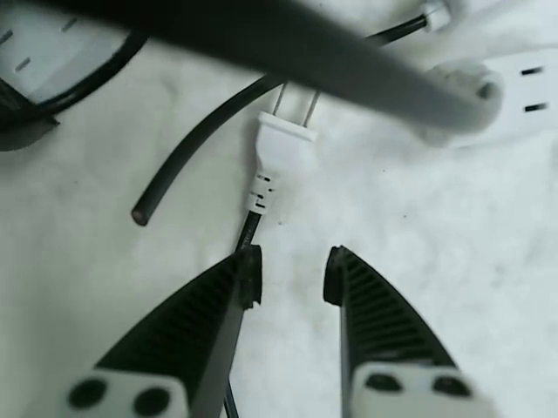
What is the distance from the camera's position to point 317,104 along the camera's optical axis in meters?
0.155

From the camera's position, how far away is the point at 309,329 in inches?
6.61

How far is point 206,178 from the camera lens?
0.162 metres

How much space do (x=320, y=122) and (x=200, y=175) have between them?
0.175ft

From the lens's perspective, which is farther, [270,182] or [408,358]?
[270,182]

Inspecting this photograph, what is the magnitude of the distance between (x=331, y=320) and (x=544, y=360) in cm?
9.0

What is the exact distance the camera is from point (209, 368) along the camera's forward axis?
8.6 cm

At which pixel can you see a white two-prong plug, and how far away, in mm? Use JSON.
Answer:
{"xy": [284, 146], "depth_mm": 150}

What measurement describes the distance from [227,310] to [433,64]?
0.118m

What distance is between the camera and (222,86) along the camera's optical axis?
156 millimetres

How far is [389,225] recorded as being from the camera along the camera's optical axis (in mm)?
159

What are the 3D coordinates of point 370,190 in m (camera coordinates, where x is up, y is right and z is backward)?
(0.008, 0.034, -0.158)

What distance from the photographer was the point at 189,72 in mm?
156

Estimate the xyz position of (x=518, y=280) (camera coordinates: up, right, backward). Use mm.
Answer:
(-29, 94, -159)

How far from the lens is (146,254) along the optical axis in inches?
6.62

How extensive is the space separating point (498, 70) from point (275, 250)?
0.109 metres

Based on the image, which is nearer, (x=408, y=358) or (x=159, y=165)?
(x=408, y=358)
